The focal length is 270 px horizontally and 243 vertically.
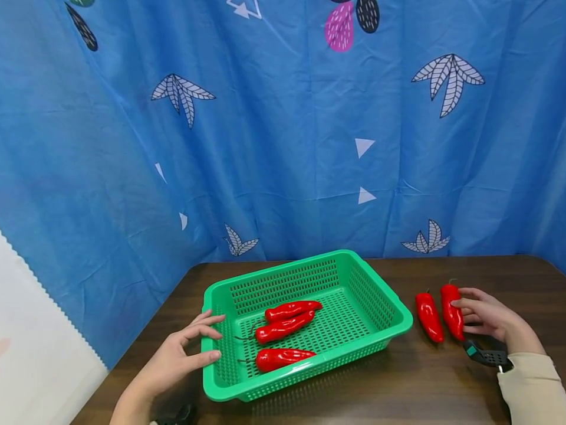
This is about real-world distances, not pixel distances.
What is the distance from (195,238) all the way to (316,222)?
334 mm

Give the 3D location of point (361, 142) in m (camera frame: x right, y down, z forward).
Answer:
(0.188, -0.186, 0.636)

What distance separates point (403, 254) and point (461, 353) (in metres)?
0.318

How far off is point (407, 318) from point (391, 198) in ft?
1.153

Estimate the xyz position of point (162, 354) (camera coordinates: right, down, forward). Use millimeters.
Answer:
(-181, 238, 436)

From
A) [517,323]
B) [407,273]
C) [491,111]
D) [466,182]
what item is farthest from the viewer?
[407,273]

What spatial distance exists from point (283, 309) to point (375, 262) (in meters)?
0.367

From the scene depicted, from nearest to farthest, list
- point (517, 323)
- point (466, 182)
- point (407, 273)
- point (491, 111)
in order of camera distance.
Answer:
point (517, 323) < point (491, 111) < point (466, 182) < point (407, 273)

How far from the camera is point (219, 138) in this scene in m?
0.686

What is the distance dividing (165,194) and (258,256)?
1.095ft

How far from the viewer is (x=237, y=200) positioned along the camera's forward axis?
75.7 cm

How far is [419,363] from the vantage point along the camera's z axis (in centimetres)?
46.4

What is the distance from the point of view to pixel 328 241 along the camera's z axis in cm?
76.5

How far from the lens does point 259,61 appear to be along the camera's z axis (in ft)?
1.798

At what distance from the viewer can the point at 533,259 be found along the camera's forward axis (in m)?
0.658

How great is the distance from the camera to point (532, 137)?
21.68 inches

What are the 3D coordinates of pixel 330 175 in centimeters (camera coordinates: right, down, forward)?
(11.8, -10.3, 66.7)

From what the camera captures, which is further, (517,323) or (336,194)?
(336,194)

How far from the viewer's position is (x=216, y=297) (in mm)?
582

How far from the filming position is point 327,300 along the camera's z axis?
63.6cm

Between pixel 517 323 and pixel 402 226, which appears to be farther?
pixel 402 226

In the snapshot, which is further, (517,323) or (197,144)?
(197,144)

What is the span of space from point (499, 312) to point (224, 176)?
668 mm
